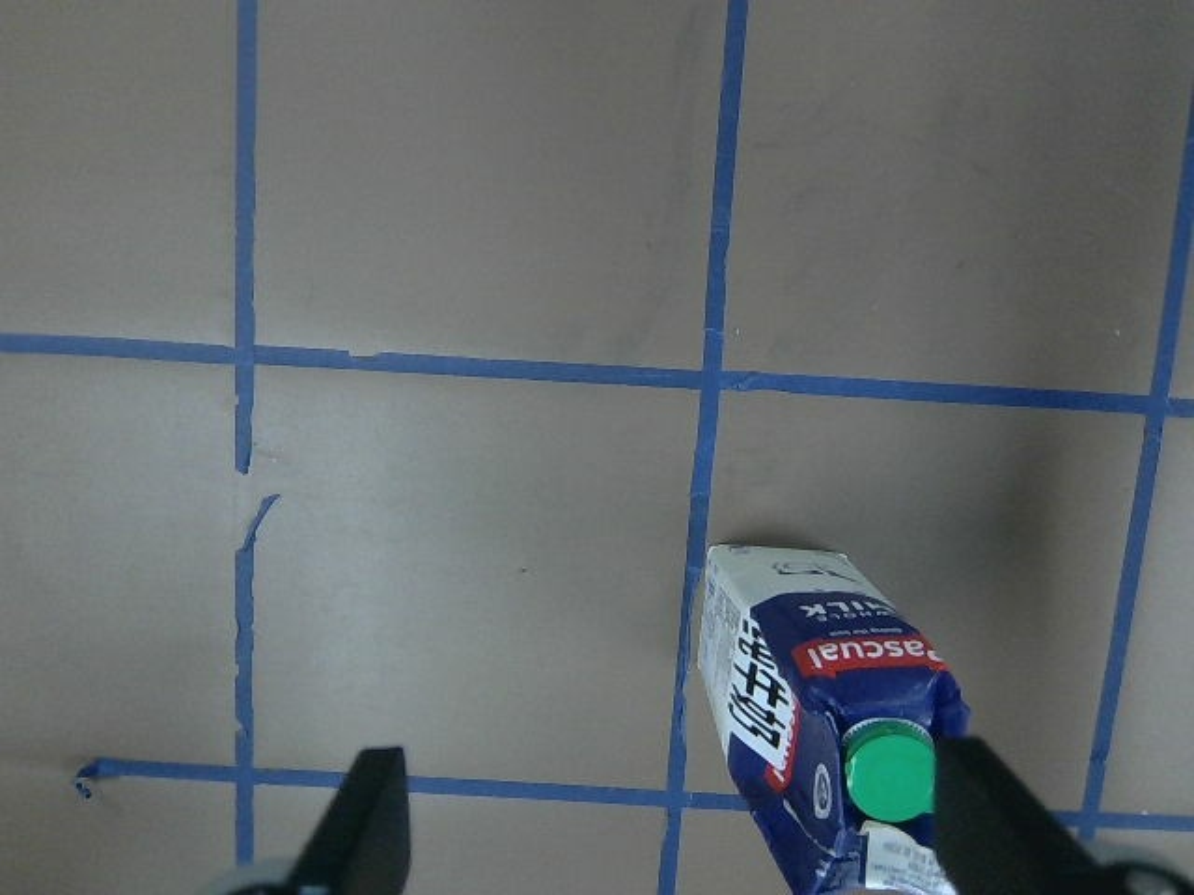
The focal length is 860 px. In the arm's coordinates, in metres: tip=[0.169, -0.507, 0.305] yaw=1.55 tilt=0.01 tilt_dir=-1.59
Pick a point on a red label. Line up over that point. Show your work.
Red label: pixel (827, 657)
Going straight down, the gripper lands at: (632, 502)
Gap right in the picture ≈ 0.066 m
Gap up in the picture ≈ -0.031 m
Picture right, in the arm's axes = (cos(yaw), sin(yaw)) = (cos(1.55), sin(1.55)) = (0.021, 1.000)
Picture up, in the arm's axes = (-sin(yaw), cos(yaw)) = (-1.000, 0.021)
Move = gap right × picture right + gap up × picture up = 0.066 × (0.021, 1.000) + (-0.031) × (-1.000, 0.021) = (0.032, 0.065) m
Goal = tip + move = (0.169, -0.507) + (0.032, 0.065) = (0.201, -0.442) m
Distance to move = √(0.032² + 0.065²) = 0.072 m
Lined up before moving (within 0.02 m)? 0.072 ≥ 0.02, so no
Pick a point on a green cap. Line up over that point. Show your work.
Green cap: pixel (888, 750)
Going straight down, the gripper lands at: (632, 502)
Gap right in the picture ≈ 0.079 m
Gap up in the picture ≈ -0.053 m
Picture right, in the arm's axes = (cos(yaw), sin(yaw)) = (cos(1.55), sin(1.55)) = (0.021, 1.000)
Picture up, in the arm's axes = (-sin(yaw), cos(yaw)) = (-1.000, 0.021)
Move = gap right × picture right + gap up × picture up = 0.079 × (0.021, 1.000) + (-0.053) × (-1.000, 0.021) = (0.055, 0.078) m
Goal = tip + move = (0.169, -0.507) + (0.055, 0.078) = (0.224, -0.429) m
Distance to move = √(0.055² + 0.078²) = 0.095 m
Lined up before moving (within 0.02 m)? 0.095 ≥ 0.02, so no
